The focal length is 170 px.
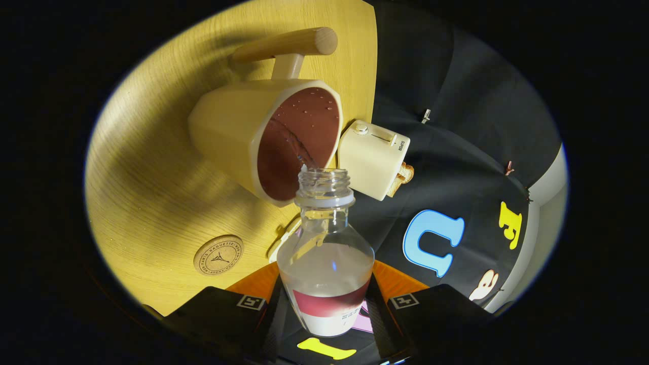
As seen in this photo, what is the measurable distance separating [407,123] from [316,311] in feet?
3.757

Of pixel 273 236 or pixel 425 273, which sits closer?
pixel 273 236

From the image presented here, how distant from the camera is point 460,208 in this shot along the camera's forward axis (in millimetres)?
642

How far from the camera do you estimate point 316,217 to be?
0.299 feet

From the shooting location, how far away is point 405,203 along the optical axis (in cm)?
68.6

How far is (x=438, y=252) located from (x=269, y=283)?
0.742 m

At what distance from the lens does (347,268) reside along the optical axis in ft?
0.274

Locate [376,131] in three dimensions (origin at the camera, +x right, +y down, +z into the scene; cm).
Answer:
(11.7, -16.4, 37.5)

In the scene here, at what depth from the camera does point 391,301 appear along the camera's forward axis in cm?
6.5

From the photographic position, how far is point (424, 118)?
33.86 inches

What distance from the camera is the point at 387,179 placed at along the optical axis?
0.381m

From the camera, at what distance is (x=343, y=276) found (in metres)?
0.081

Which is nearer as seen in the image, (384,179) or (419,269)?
(384,179)

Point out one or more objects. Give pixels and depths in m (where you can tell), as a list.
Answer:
- clear plastic bottle [324,253]
- wooden handle [286,44]
- cream toaster [372,157]: 0.354 m
- cream cup [238,126]: 0.049 m
- round cork coaster [218,254]: 0.193 m
- wooden table [151,192]

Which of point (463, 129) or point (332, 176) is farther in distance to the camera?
point (463, 129)

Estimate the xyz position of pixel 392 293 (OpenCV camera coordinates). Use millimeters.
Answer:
(38, 73, 76)

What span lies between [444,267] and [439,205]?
1.126 feet

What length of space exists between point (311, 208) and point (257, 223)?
221 millimetres
